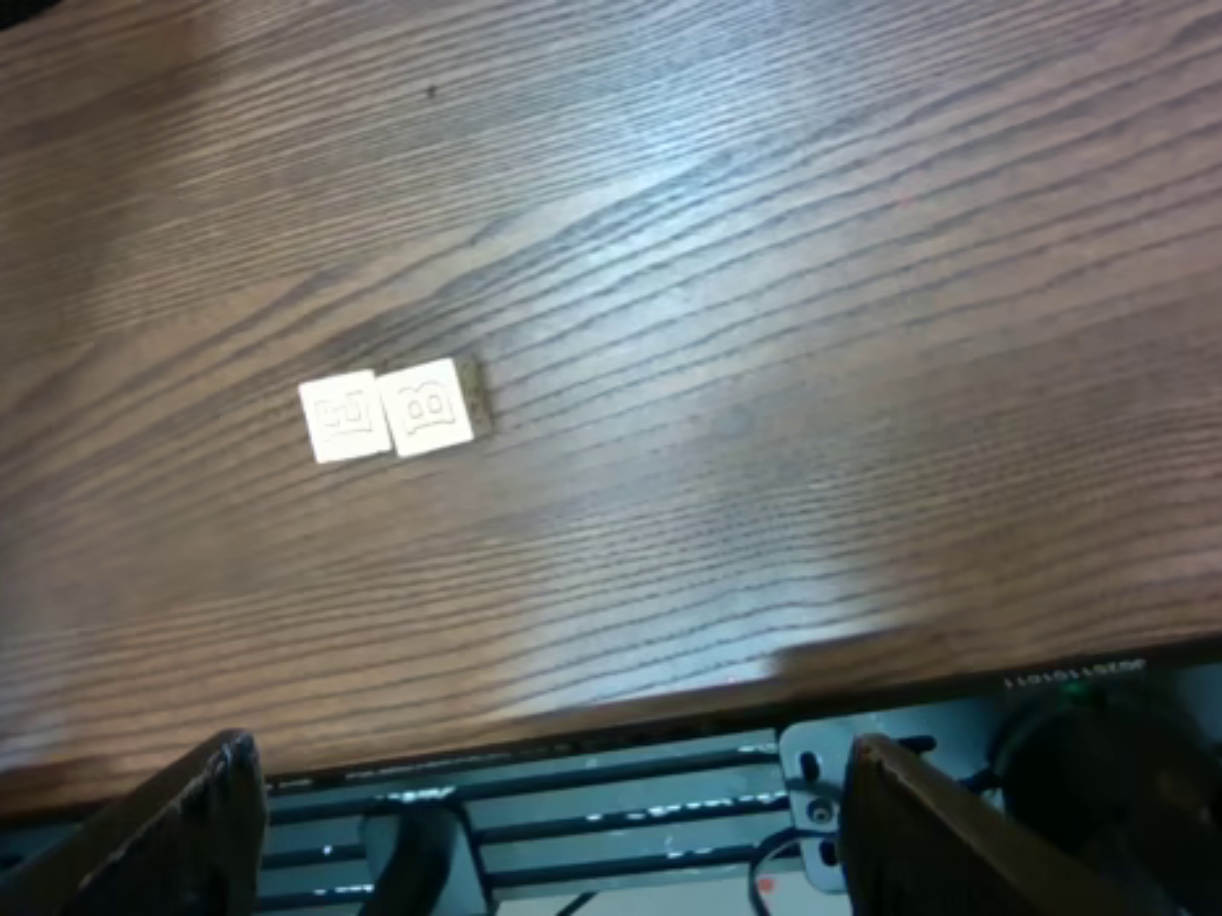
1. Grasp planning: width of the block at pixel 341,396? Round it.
3 centimetres
